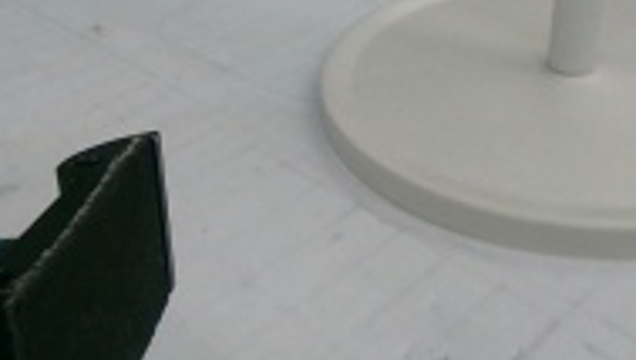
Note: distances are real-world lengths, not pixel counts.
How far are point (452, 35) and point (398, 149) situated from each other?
0.314 ft

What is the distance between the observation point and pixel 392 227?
0.235 meters

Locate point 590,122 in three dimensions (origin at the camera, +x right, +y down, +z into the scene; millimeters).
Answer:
(98, -21, 256)

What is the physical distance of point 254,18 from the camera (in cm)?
38.8

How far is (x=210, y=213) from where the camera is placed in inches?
9.89

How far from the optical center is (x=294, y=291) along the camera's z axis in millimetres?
217

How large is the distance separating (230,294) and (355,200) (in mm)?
57

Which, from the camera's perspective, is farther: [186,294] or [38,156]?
[38,156]

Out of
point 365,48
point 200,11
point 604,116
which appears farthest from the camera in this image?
point 200,11

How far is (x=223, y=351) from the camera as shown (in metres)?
0.200

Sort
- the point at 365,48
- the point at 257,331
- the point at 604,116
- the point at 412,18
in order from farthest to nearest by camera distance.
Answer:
the point at 412,18 > the point at 365,48 > the point at 604,116 > the point at 257,331

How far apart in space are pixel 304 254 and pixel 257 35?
17.1cm

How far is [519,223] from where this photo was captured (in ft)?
0.719

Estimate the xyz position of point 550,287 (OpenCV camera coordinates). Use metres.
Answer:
(0.067, 0.031, 0.207)

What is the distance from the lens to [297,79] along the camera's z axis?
32.5cm

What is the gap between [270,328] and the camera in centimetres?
20.5

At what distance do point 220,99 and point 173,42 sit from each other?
0.073 metres

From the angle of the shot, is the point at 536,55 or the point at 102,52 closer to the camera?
the point at 536,55

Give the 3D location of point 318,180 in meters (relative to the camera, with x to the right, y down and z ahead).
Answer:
(0.000, 0.000, 0.261)

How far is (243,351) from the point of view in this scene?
19.9cm

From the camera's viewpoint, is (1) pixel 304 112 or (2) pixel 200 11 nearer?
(1) pixel 304 112

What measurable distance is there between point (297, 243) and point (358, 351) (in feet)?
0.161

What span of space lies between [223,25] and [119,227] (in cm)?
30.8
